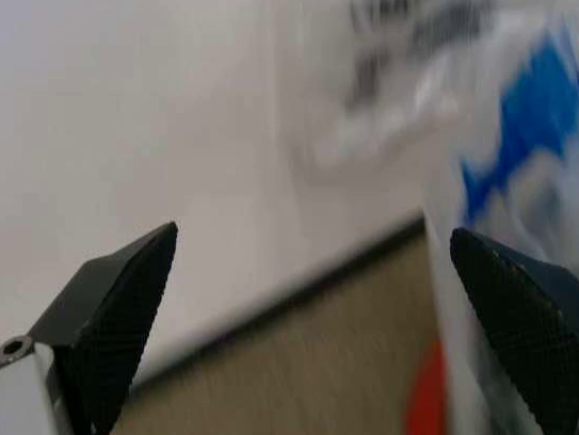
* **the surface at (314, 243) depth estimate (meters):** 0.481
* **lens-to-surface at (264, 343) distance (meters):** 0.522
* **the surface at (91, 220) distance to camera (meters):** 0.320
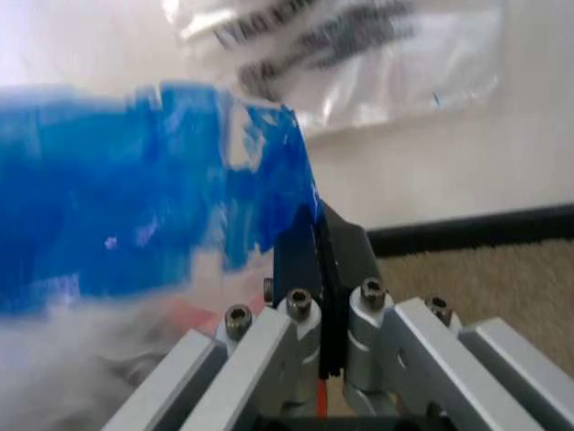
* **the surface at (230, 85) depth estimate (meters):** 0.348
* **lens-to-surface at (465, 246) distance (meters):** 0.452
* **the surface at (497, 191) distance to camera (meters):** 0.385
